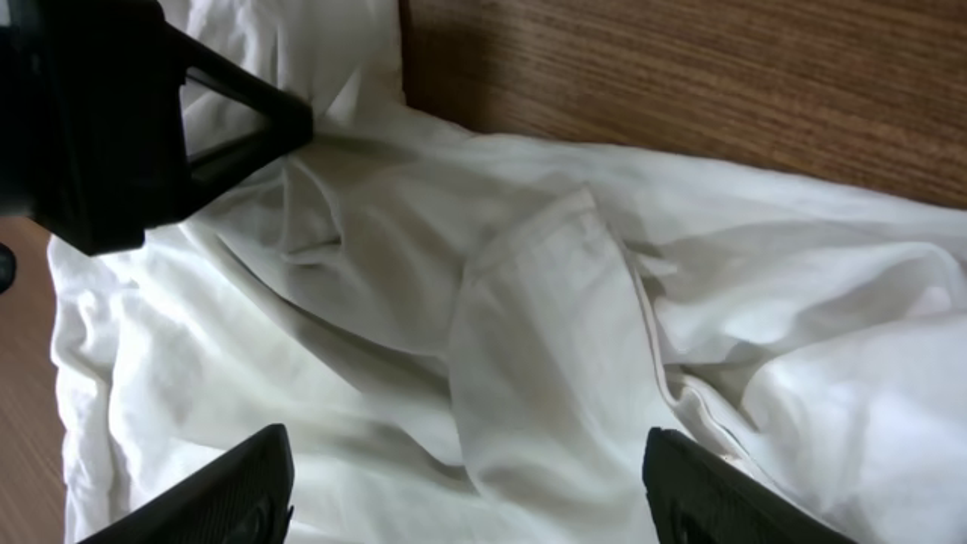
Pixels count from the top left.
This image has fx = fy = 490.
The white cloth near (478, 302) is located 8 cm from the end effector's fingertips.
